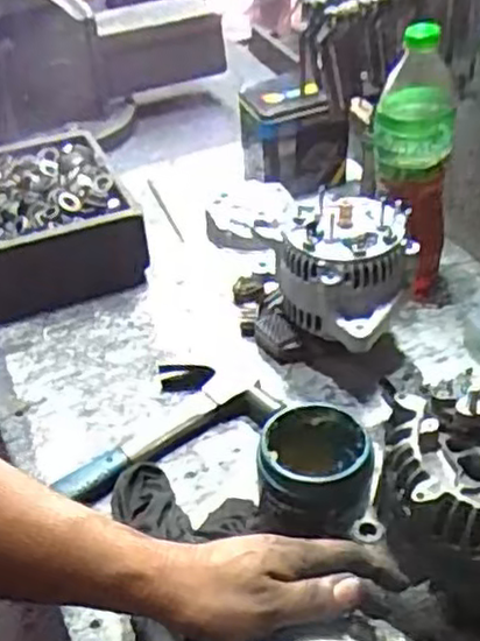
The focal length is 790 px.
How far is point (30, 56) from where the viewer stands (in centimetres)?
121.3

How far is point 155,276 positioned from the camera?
3.218ft

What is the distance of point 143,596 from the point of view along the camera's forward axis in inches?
18.08

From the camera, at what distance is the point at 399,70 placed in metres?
0.83

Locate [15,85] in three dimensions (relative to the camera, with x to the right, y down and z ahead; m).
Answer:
(-0.339, -0.348, 1.246)

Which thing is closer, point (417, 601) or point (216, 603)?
point (216, 603)

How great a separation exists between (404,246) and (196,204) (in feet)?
1.17

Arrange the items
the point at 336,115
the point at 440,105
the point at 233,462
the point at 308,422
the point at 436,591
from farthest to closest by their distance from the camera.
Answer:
1. the point at 336,115
2. the point at 440,105
3. the point at 233,462
4. the point at 308,422
5. the point at 436,591

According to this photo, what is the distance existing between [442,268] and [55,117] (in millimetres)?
662

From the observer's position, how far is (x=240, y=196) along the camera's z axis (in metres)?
1.04

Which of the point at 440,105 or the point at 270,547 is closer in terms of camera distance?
the point at 270,547

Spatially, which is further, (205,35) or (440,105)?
(205,35)

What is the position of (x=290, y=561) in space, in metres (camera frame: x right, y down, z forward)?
(0.032, 0.150, 0.479)

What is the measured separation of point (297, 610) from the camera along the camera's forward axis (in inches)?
18.06

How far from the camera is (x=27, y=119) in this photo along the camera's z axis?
128.3 cm

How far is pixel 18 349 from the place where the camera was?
0.89 meters

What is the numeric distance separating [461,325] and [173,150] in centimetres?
58.7

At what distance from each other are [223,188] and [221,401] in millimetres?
373

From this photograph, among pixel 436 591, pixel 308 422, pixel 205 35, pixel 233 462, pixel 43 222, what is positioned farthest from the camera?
pixel 205 35

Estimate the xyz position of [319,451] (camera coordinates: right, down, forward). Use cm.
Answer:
(6.6, 10.8, 64.2)

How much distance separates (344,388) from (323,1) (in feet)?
1.39

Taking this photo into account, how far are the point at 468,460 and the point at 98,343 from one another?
0.48 meters

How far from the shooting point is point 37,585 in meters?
0.47
